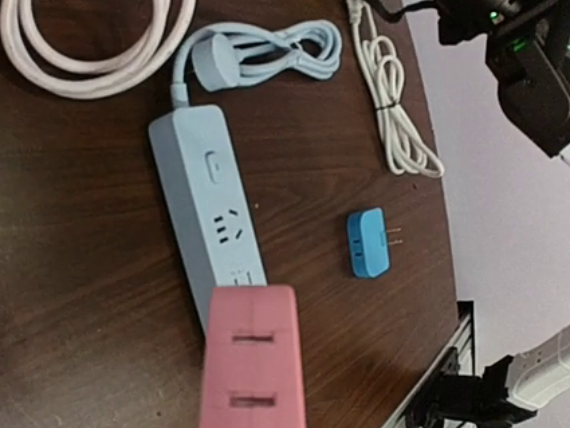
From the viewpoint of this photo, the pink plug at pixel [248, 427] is 6.2 centimeters away.
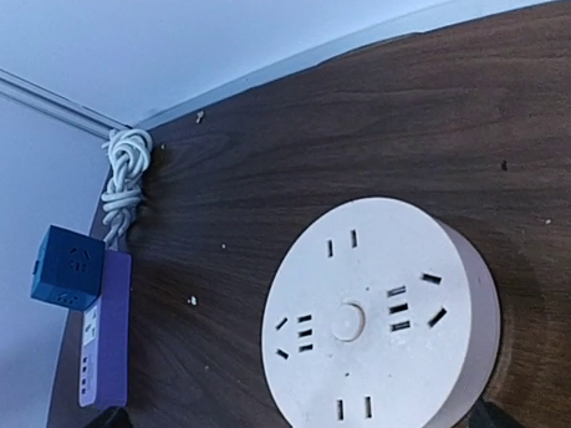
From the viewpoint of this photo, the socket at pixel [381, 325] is 14.4 centimeters away.
